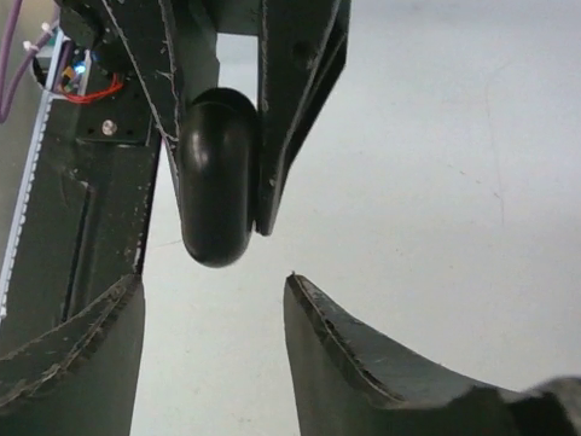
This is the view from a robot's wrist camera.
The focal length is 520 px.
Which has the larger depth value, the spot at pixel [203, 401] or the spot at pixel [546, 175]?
The spot at pixel [546, 175]
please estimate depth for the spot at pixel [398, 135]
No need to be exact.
Approximately 50 centimetres
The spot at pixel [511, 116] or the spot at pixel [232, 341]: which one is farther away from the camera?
The spot at pixel [511, 116]
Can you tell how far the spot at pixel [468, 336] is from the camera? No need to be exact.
Approximately 44 centimetres
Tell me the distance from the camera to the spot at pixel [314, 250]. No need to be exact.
Approximately 46 centimetres
